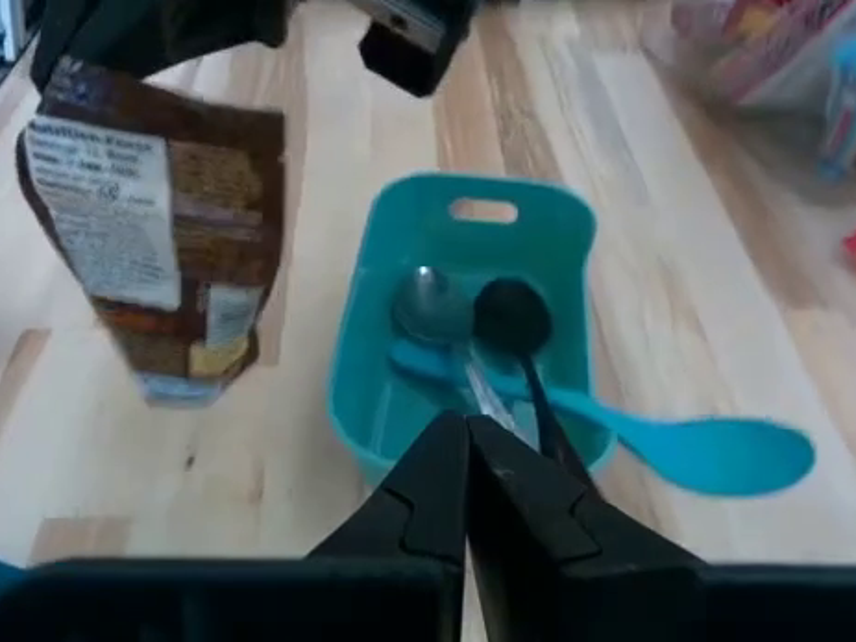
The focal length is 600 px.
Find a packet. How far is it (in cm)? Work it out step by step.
Location: (148, 165)
Edge pixels: (34, 211), (277, 267)
Size in pixels = √((277 − 34)² + (267 − 211)²) = 249 px
Real size ≈ 7.2 cm
Distance from the camera = focal length × real size ÷ size in pixels = 600 × 7.2 ÷ 249 = 17.3 cm
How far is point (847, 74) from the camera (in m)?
0.330
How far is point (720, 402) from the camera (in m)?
0.287
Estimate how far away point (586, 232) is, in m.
0.281
